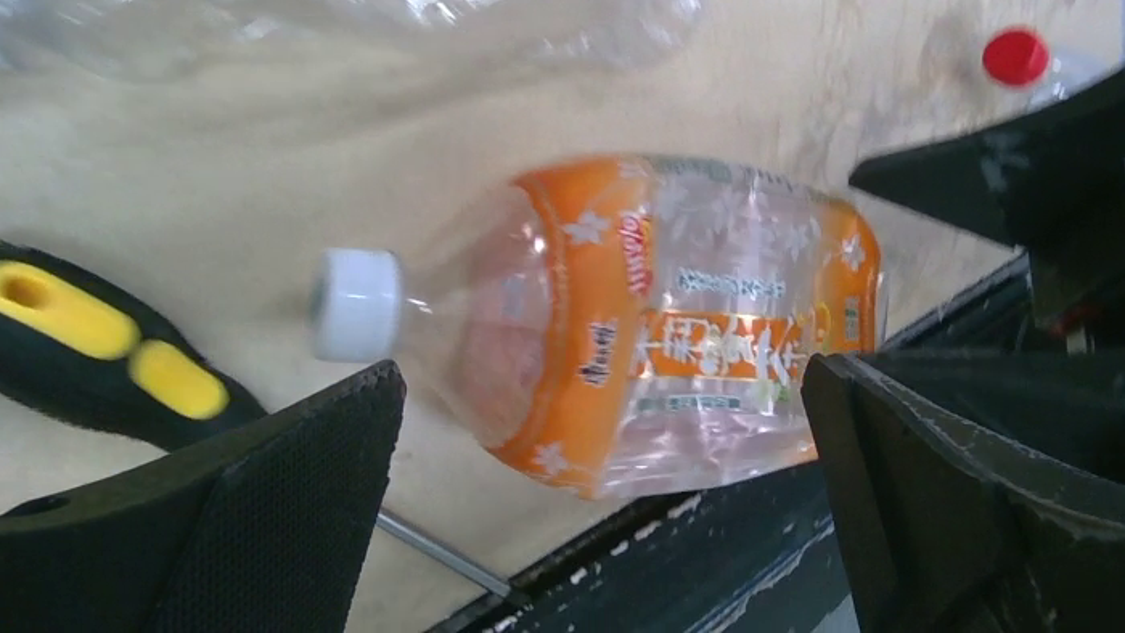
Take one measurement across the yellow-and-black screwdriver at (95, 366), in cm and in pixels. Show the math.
Physical size ≈ 3.2 cm
Endpoints: (69, 423), (129, 294)
Apparent size = √((129 - 69)² + (423 - 294)²) = 142 px
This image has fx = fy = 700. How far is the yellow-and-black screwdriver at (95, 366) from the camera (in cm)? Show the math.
Distance = focal length × physical size / apparent size = 700 × 3.2 / 142 = 15.8 cm
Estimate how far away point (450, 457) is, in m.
0.240
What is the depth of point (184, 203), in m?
0.186
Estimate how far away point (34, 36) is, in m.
0.164
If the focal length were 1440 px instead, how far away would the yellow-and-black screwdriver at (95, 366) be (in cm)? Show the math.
Distance = focal length × physical size / apparent size = 1440 × 3.2 / 142 = 32.5 cm
